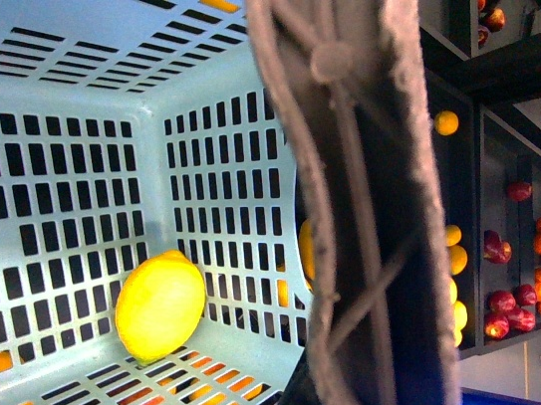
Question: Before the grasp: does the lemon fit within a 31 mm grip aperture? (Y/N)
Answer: N.

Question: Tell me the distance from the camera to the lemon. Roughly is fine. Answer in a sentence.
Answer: From where the picture was taken, the lemon is about 295 mm away.

